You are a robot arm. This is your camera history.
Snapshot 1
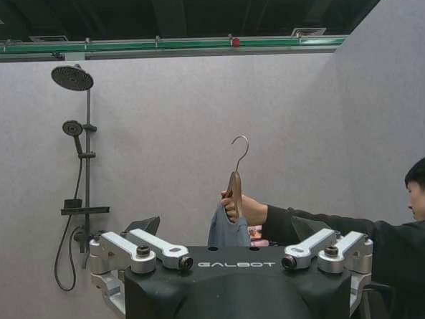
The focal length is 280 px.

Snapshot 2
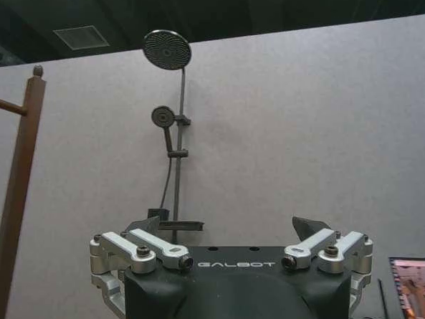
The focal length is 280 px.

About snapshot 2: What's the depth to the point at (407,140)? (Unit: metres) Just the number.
1.28
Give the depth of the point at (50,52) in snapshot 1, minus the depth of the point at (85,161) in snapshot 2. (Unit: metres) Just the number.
2.06
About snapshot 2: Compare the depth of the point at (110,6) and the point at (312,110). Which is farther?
point at (110,6)
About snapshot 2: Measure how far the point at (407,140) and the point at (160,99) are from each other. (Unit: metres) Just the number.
1.27
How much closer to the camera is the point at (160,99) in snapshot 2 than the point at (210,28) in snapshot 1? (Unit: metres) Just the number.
3.24
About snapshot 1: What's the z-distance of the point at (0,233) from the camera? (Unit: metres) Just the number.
1.79
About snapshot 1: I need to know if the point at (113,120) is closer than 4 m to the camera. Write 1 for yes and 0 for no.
1
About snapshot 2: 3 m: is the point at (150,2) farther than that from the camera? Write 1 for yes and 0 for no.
1
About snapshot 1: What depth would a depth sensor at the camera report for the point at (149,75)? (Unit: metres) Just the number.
2.01
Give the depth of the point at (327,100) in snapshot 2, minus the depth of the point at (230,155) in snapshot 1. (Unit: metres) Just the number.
-0.55
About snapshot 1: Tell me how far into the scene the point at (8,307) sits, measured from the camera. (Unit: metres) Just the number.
1.73
